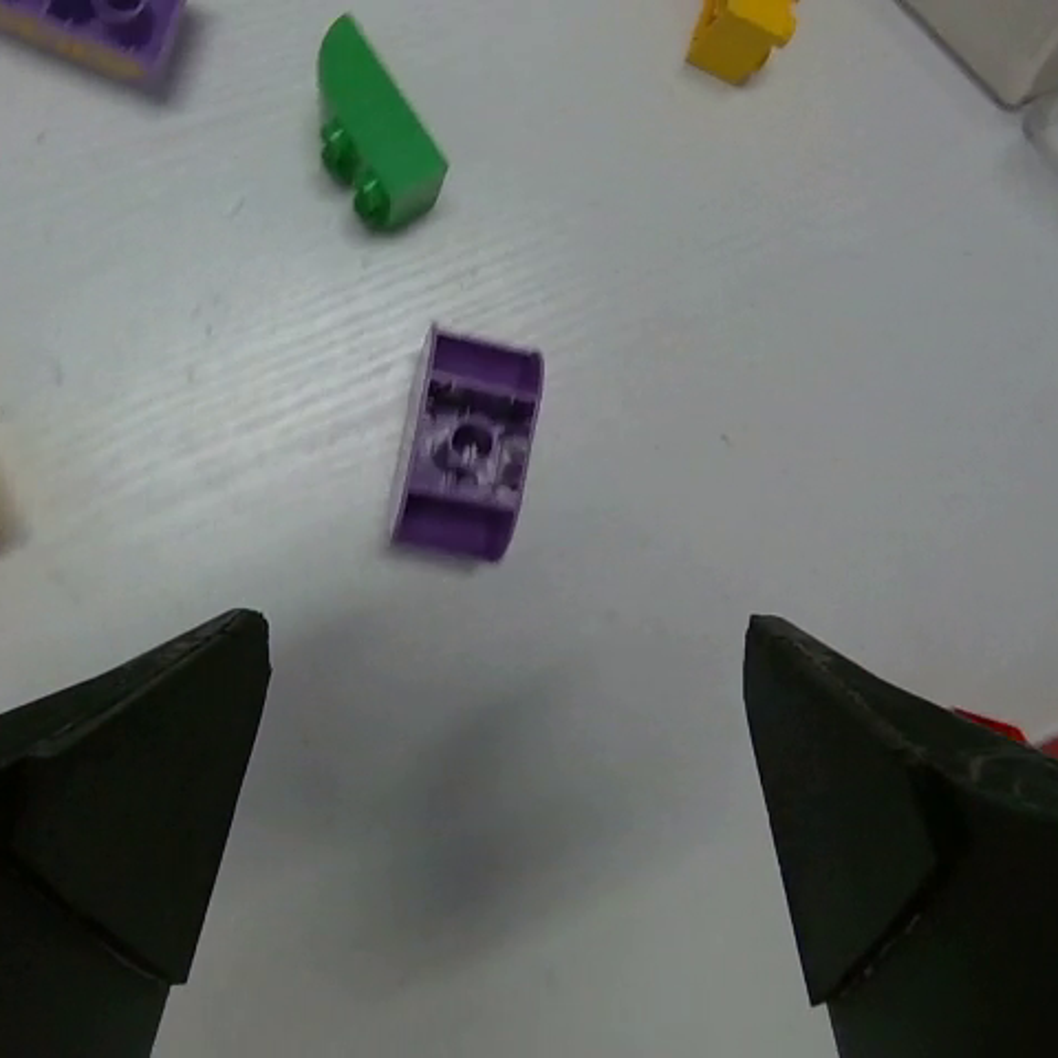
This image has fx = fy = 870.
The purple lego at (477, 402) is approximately 32 millimeters in width.
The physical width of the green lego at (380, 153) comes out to 27 millimeters.
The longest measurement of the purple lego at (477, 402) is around 61 millimeters.
